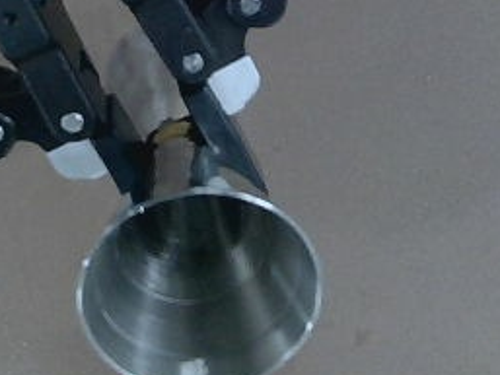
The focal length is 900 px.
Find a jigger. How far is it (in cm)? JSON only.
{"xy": [199, 292], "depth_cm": 19.4}
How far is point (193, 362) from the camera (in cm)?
18.6
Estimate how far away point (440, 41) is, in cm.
34.5
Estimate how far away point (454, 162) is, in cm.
34.1
